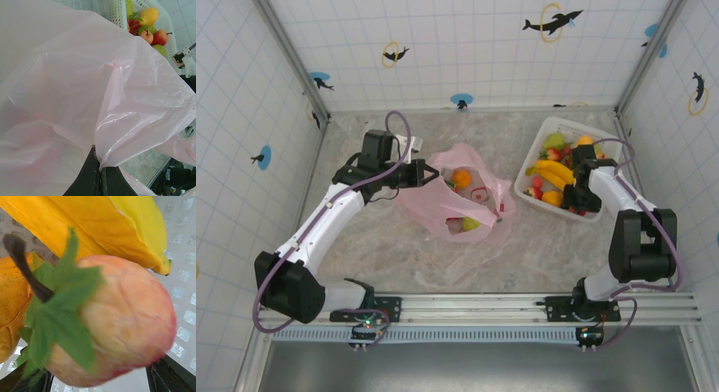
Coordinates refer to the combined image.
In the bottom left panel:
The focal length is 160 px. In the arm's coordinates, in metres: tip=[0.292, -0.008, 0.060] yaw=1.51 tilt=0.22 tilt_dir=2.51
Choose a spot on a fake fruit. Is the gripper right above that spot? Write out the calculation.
Fake fruit: at (123, 318)
Going straight down, the gripper lands at: (99, 352)
Offset right in the picture ≈ 0.008 m
Offset up in the picture ≈ 0.030 m
Picture right, in the arm's axes = (cos(yaw), sin(yaw)) = (cos(1.51), sin(1.51)) = (0.061, 0.998)
Picture up, in the arm's axes = (-sin(yaw), cos(yaw)) = (-0.998, 0.061)
Move = offset right × picture right + offset up × picture up = 0.008 × (0.061, 0.998) + 0.030 × (-0.998, 0.061) = (-0.029, 0.010) m
Target = tip + move = (0.292, -0.008) + (-0.029, 0.010) = (0.263, 0.002) m
Length of the move = √((-0.029)² + 0.010²) = 0.031 m
Lined up (within 0.02 m)? 0.031 ≥ 0.02, so no
